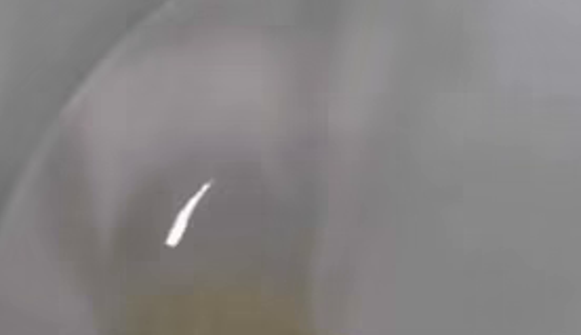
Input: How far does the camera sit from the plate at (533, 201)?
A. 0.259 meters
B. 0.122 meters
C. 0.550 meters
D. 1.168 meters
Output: A.
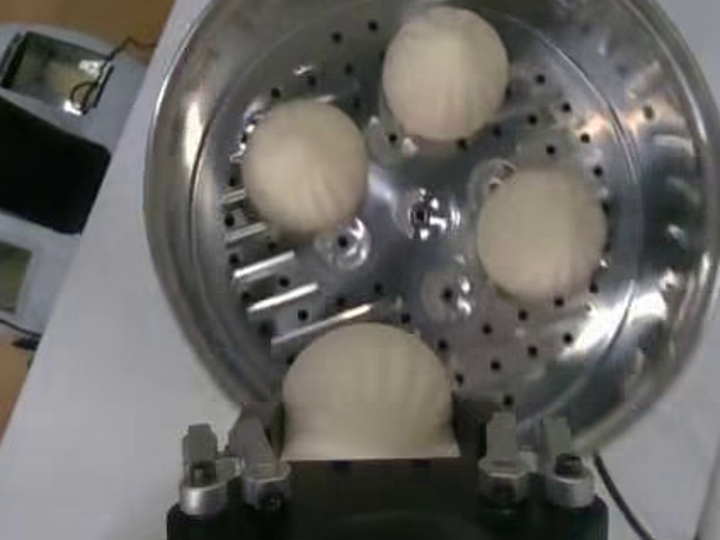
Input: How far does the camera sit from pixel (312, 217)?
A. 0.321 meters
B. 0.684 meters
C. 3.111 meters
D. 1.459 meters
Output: A.
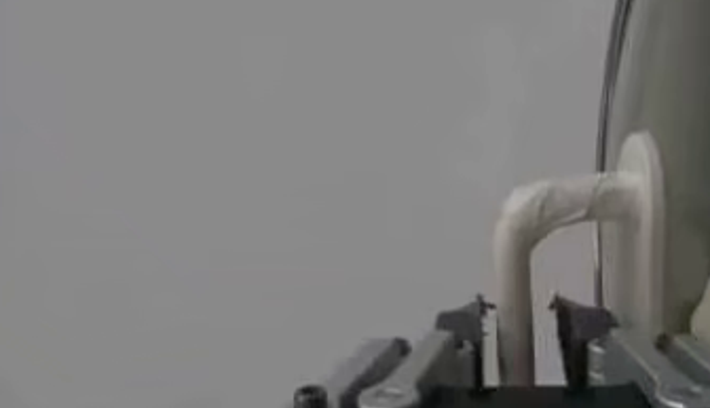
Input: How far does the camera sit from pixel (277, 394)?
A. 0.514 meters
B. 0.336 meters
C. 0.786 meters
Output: A.
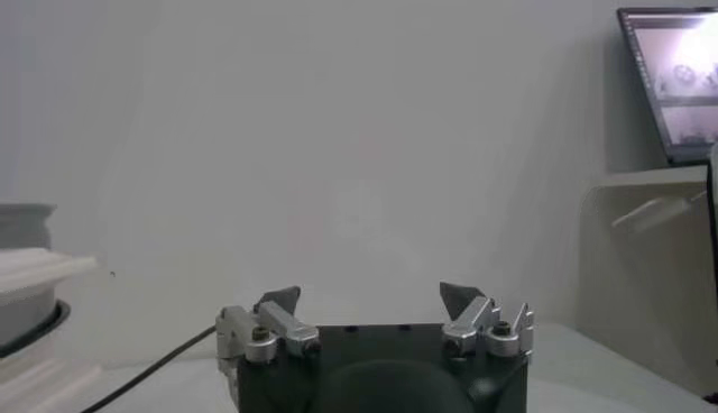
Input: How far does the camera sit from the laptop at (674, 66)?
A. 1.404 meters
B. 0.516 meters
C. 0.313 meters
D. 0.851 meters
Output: B.
